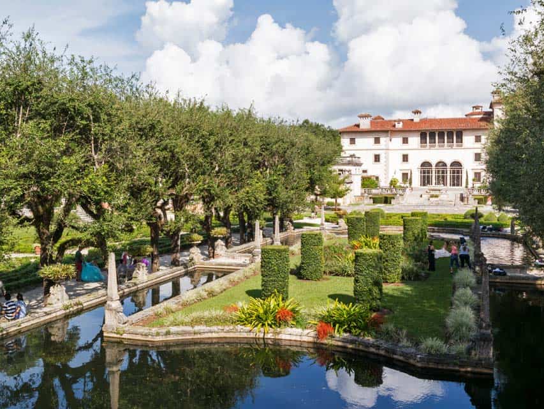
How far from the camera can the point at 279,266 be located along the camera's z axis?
1735cm

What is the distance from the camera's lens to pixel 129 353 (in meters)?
14.0

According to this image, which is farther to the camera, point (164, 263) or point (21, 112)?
point (164, 263)

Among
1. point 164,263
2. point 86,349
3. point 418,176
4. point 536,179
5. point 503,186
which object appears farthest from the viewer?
point 418,176

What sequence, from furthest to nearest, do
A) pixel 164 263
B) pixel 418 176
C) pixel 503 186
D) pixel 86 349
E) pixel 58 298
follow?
1. pixel 418 176
2. pixel 164 263
3. pixel 503 186
4. pixel 58 298
5. pixel 86 349

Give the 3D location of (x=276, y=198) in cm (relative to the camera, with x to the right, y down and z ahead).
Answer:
(30, -42, 3385)

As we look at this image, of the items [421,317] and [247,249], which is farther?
[247,249]

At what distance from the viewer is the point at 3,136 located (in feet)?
51.3

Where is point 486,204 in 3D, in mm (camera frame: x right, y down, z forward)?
(26060, -40, 60362)

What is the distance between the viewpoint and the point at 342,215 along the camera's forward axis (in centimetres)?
4929

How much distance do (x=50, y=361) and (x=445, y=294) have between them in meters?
13.8

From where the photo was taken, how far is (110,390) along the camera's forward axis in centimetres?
1168

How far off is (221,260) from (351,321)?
13.2 metres

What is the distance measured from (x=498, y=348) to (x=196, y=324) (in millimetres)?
8974

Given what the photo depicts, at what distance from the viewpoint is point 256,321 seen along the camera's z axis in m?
15.4

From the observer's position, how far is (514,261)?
27.1 metres

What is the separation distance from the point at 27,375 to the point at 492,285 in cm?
1913

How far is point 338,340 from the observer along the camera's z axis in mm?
14247

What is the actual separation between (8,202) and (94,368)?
6077 mm

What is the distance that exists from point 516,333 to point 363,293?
496cm

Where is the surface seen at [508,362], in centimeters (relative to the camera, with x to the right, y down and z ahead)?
(639, 425, 1341)

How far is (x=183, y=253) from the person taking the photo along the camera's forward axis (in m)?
30.8
